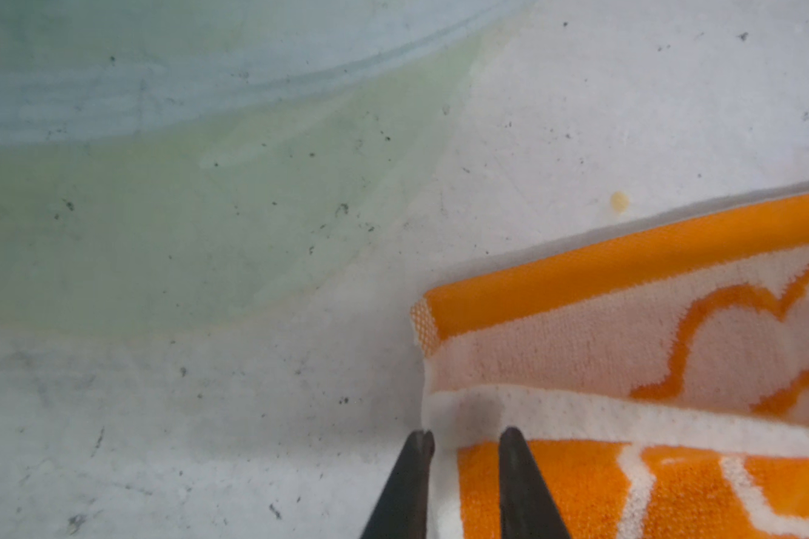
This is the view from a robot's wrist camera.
- Going 0.58 inches along the direction the fingers point: short of the cloth seen at column 774, row 379 still?
- yes
- Please say whether the cloth seen at column 774, row 379 lies to the right of the robot's hand.
- yes
